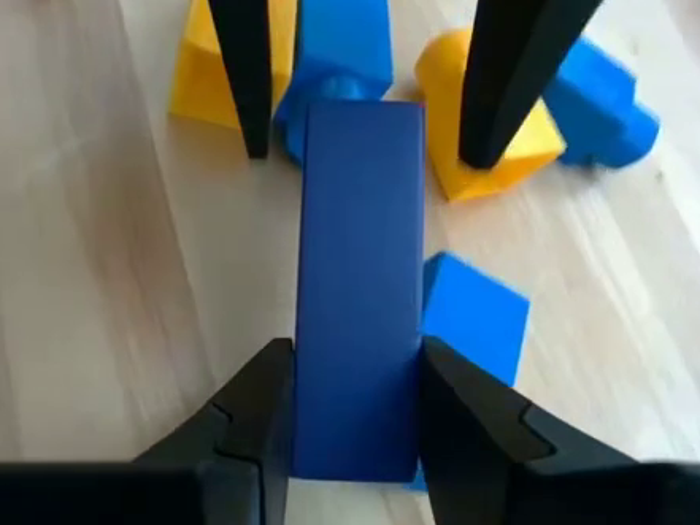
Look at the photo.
* **farther of pixel column 537, row 140 and pixel column 145, row 481:** Pixel column 537, row 140.
* **greater camera distance (pixel column 556, row 441, the long blue bar near column 359, row 267):** The long blue bar near column 359, row 267.
* **pixel column 148, row 105 distance from viewpoint:** 156 mm.
* **pixel column 59, row 162 depth value:** 137 mm.
* **farther from camera (pixel column 269, row 465 vs pixel column 102, row 189):** Pixel column 102, row 189.
* **the long blue bar near column 359, row 267 to pixel column 269, row 465 dist:** 45 mm.
